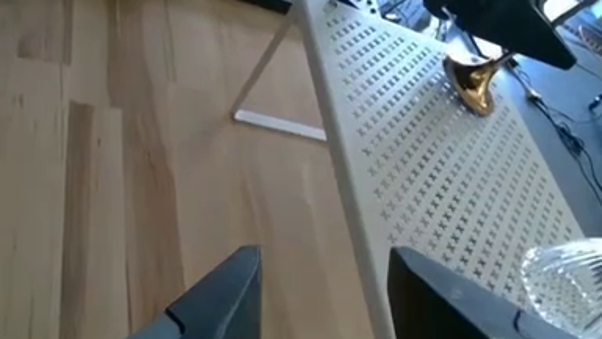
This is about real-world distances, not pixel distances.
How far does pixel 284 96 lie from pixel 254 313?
50.7cm

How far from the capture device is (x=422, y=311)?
0.086 metres

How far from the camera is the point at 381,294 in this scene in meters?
0.269

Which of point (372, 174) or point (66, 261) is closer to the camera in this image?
point (372, 174)

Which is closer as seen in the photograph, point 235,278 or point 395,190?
point 235,278

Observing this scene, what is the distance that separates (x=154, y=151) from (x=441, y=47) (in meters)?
0.285

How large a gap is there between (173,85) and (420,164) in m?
0.271

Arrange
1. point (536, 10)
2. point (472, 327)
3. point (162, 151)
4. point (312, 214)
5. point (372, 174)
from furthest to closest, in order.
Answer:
point (312, 214)
point (162, 151)
point (536, 10)
point (372, 174)
point (472, 327)

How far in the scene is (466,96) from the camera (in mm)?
439

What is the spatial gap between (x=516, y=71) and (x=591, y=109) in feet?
2.029

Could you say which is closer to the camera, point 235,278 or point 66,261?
point 235,278

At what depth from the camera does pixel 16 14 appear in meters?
0.459

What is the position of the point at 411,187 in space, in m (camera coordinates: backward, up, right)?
(-0.336, -0.012, 0.072)

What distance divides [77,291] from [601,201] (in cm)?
296.0

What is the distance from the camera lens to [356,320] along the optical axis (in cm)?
45.3

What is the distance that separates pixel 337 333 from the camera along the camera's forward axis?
43.5cm

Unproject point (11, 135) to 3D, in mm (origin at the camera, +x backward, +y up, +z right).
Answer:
(-387, 26, -224)

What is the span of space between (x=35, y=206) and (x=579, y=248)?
0.375 meters

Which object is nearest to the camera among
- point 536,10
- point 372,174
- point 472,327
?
point 472,327

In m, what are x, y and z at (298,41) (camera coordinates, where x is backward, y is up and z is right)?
(-0.672, 0.167, -0.004)

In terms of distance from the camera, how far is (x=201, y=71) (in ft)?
1.773

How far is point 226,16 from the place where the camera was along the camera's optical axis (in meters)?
0.623

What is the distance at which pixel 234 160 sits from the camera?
1.606 ft
